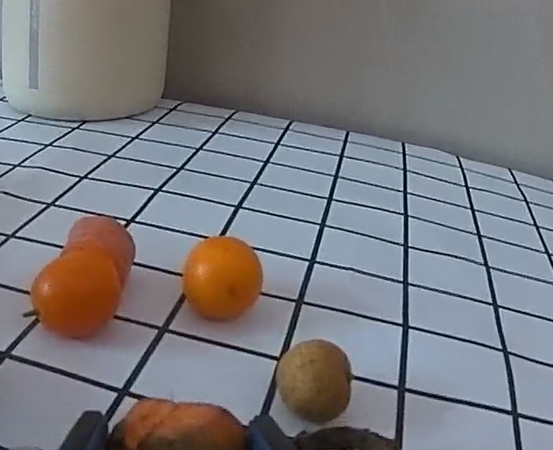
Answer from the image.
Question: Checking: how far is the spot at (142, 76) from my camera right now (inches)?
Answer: 18.0 in

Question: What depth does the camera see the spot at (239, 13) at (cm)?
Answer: 50.6 cm

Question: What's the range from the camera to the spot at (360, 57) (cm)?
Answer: 50.5 cm

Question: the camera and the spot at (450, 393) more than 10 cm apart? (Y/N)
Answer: Y

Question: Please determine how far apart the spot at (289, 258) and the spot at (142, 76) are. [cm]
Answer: 22.8 cm

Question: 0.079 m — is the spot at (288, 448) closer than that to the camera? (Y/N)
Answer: N

